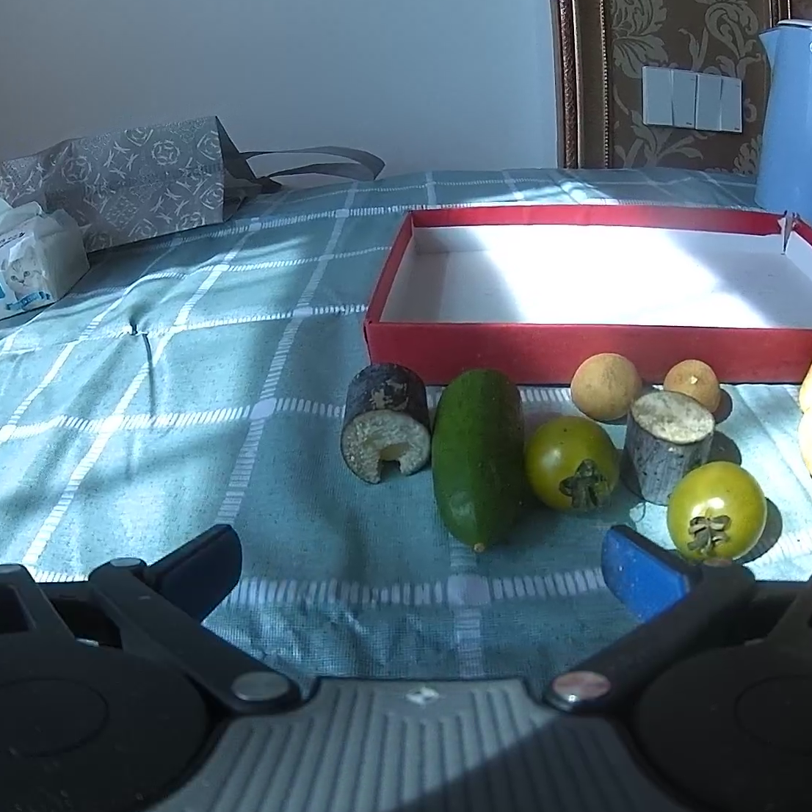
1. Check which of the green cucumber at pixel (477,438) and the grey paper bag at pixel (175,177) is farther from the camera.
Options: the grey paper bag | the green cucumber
the grey paper bag
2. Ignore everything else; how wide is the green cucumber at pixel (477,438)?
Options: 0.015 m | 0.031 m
0.031 m
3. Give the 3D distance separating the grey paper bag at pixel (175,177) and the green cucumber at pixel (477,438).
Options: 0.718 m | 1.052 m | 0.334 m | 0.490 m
0.490 m
